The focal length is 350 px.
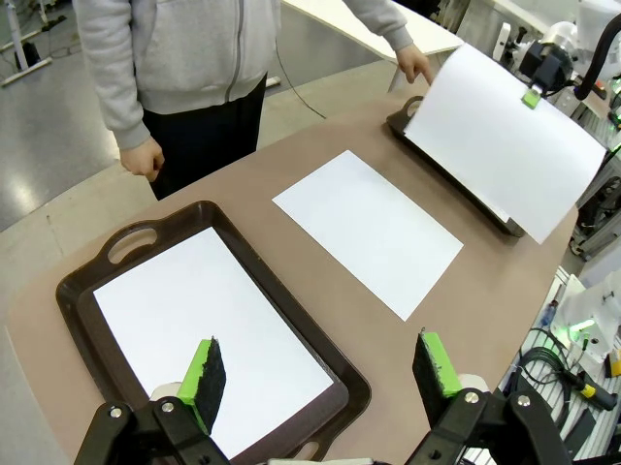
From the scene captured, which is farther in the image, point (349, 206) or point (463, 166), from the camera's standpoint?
point (349, 206)

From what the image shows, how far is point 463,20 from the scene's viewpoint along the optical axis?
9.879 ft

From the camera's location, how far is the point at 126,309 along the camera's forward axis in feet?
1.441

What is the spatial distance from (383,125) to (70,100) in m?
2.263

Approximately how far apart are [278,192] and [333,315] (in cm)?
23.5

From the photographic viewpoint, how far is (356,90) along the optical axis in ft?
8.073

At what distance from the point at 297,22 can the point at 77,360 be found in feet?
10.547

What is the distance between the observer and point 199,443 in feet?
0.251

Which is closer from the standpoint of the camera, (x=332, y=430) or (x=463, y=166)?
(x=332, y=430)

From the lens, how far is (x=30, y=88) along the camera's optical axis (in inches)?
76.16

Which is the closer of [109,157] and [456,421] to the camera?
[456,421]

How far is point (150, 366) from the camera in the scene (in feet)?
1.332

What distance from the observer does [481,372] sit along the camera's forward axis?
485 mm

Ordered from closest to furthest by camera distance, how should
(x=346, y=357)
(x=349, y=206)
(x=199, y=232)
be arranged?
(x=346, y=357) < (x=199, y=232) < (x=349, y=206)

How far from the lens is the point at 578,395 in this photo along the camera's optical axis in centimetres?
62.2

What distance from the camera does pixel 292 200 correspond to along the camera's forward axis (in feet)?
1.964

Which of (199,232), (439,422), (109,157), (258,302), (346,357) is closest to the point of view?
(439,422)

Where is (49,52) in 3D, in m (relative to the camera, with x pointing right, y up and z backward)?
(-2.359, 1.677, -2.219)

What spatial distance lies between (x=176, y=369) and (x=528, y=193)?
57.7 cm

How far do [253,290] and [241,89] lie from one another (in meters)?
0.446

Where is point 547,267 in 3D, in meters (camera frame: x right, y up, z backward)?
(0.515, -0.067, -0.628)

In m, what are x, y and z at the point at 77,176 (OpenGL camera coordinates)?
(-1.246, 0.324, -1.581)

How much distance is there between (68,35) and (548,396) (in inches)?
162.63
